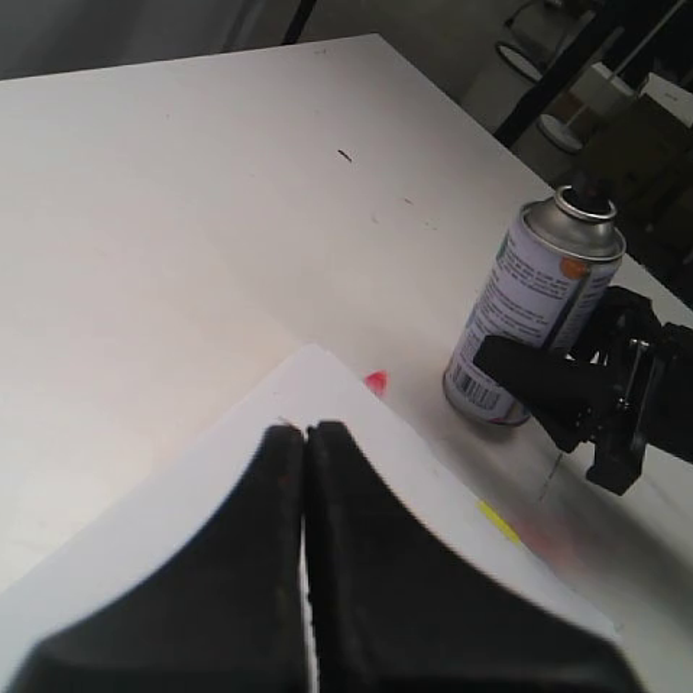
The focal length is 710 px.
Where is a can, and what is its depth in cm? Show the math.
Location: (533, 310)
Opposite edges: (486, 280), (579, 332)
Span in pixels = sqrt((579 - 486)^2 + (332 - 280)^2) = 107 px
Actual span: about 5.5 cm
Depth = focal length * actual span / span in pixels = 710 * 5.5 / 107 = 36.5 cm
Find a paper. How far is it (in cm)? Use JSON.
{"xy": [97, 577], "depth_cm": 27.5}
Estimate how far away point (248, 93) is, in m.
0.601
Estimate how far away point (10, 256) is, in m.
0.360
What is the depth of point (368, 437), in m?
0.398
